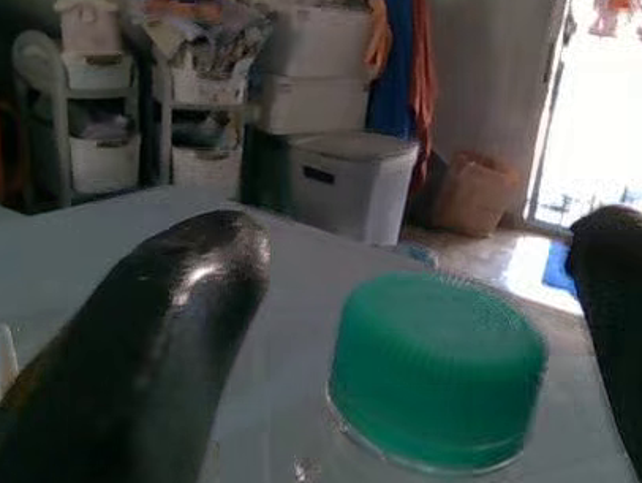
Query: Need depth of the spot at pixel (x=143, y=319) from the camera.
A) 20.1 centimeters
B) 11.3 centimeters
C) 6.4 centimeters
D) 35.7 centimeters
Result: C
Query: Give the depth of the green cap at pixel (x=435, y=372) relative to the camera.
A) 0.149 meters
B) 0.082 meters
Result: B
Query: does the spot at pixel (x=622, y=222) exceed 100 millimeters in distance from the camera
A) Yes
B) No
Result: B
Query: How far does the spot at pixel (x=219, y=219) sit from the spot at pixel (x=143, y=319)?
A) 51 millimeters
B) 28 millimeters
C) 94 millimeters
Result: B
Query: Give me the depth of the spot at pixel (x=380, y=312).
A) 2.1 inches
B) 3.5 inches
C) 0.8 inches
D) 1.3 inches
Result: B
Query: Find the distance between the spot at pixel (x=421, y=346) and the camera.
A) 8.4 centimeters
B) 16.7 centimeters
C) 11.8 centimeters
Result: A
